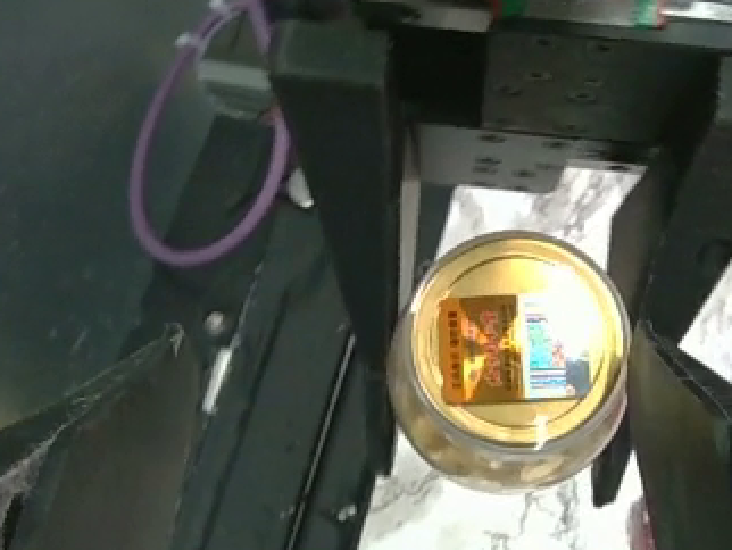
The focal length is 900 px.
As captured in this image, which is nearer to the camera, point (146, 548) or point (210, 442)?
point (146, 548)

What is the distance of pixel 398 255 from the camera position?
19.0 centimetres

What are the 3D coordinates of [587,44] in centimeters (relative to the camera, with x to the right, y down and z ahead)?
(3.8, -4.0, 14.9)

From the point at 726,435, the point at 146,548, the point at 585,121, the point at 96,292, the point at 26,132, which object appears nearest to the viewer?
the point at 726,435

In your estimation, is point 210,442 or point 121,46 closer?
point 210,442

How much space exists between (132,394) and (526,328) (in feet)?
0.21

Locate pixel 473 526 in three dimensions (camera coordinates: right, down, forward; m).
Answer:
(0.056, 0.129, 0.460)

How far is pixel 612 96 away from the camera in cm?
16.7

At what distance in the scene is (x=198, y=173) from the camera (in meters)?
0.56

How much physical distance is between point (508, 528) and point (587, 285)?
1.088 ft

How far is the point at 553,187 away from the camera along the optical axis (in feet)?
0.75

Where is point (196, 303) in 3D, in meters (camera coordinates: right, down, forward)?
(-0.096, 0.016, 0.526)

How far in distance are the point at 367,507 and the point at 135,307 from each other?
17.8 cm

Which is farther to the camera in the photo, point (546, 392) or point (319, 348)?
point (319, 348)

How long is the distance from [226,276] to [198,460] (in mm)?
106

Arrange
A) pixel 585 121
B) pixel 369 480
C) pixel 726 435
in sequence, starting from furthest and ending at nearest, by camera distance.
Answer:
pixel 369 480
pixel 585 121
pixel 726 435

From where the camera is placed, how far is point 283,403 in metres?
0.50

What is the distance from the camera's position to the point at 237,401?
50.2 centimetres

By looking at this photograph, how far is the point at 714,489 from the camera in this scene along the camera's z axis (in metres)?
0.10

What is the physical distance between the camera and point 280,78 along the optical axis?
151mm

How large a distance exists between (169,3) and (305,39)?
0.51 m

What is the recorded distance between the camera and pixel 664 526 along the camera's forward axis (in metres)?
0.12

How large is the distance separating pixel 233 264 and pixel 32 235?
0.13 meters
